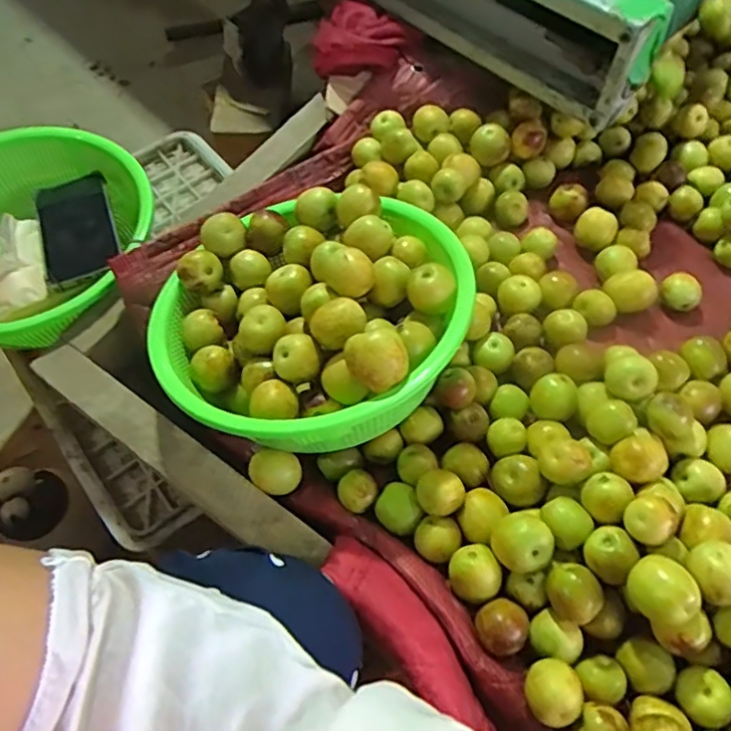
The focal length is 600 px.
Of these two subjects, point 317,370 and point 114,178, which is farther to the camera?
point 114,178

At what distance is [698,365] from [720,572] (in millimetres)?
199

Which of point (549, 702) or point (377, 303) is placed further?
point (377, 303)

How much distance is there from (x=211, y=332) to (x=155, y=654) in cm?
30.2

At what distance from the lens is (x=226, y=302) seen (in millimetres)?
545

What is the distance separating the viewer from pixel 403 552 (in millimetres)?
466

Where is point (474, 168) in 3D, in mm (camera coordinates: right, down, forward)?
(117, -211, 648)

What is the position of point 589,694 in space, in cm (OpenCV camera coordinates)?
(15.2, 22.4, 41.2)

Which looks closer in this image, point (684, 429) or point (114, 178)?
point (684, 429)

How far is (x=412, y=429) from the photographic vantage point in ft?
1.700

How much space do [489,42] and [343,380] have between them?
0.516 m

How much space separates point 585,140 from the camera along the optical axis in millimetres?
688

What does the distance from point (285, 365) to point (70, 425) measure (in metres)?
0.282

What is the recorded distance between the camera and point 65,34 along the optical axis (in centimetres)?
145.2

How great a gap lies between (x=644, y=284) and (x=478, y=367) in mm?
177

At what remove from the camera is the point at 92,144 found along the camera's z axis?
0.673 meters

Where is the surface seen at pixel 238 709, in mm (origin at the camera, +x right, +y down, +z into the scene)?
(-56, 152, 268)

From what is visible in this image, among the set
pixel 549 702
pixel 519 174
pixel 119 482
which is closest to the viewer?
pixel 549 702

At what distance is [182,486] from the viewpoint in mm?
514

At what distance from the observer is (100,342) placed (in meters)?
0.575

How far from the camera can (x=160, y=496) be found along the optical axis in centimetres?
58.3

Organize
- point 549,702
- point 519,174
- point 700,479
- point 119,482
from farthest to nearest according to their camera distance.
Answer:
point 519,174
point 119,482
point 700,479
point 549,702

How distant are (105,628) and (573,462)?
1.097ft
